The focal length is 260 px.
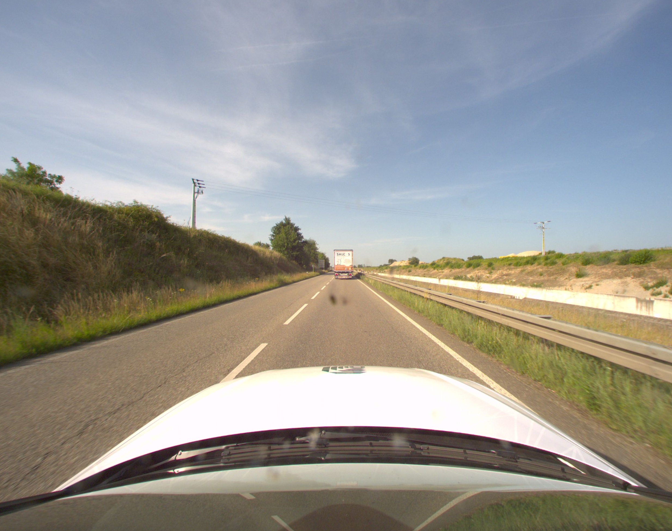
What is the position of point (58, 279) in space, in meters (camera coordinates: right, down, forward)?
(-10.21, 0.50, 9.84)

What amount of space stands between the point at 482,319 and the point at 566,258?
72.1m

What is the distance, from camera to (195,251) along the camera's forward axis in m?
21.2

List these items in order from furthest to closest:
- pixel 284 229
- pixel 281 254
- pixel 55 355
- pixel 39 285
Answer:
pixel 284 229 → pixel 281 254 → pixel 39 285 → pixel 55 355

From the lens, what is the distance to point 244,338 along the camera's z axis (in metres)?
5.97

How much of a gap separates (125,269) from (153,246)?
454 centimetres

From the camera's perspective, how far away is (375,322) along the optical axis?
24.2ft

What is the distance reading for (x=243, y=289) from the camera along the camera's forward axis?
18357 millimetres

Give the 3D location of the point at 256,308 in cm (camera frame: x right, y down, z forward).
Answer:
(-322, 172, 1067)

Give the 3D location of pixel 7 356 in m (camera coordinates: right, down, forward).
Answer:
(-5.63, 1.54, 4.59)

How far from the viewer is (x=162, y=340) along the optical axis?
5.95 metres

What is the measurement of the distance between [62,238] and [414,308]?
596 inches

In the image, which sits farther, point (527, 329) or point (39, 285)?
point (39, 285)

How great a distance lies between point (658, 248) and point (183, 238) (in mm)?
70234

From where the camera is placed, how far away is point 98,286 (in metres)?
10.5

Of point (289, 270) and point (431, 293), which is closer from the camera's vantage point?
point (431, 293)

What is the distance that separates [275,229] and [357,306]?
2283 inches

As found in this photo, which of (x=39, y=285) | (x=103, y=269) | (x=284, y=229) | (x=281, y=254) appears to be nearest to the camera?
(x=39, y=285)

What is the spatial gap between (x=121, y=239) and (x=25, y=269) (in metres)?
7.89

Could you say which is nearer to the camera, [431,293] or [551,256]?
[431,293]

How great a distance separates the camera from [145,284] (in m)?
13.4

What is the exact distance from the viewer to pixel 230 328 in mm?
7076

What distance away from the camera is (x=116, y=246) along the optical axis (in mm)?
14827
